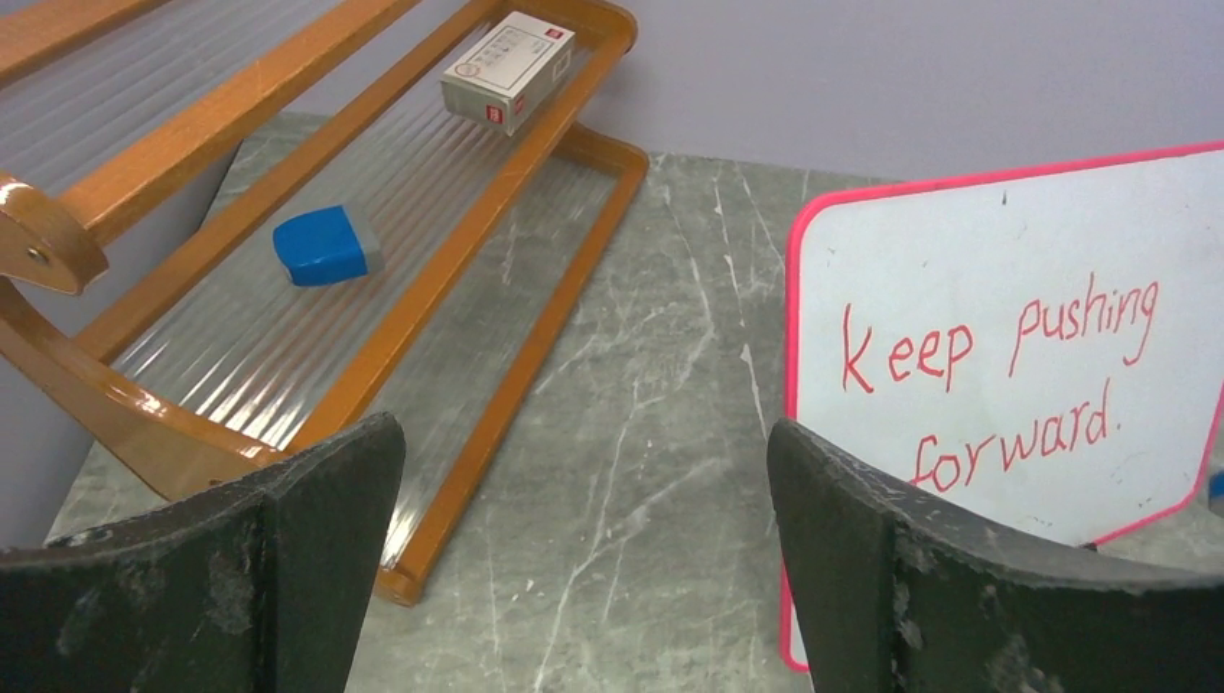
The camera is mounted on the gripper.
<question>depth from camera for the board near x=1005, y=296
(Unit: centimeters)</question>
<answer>Approx. 36.4 centimeters</answer>
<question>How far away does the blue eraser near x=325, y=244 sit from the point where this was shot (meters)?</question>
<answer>Approx. 0.351 meters</answer>
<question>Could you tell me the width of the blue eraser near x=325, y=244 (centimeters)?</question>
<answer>Approx. 5.2 centimeters</answer>
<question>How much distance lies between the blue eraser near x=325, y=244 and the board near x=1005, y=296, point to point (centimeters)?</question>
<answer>Approx. 39.5 centimeters</answer>
